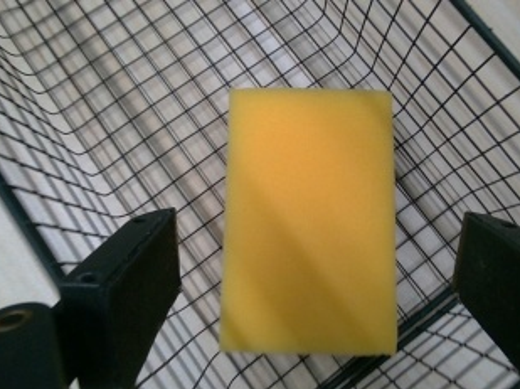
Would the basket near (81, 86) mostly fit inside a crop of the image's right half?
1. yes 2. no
2

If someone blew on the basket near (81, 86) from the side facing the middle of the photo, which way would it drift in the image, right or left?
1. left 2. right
1

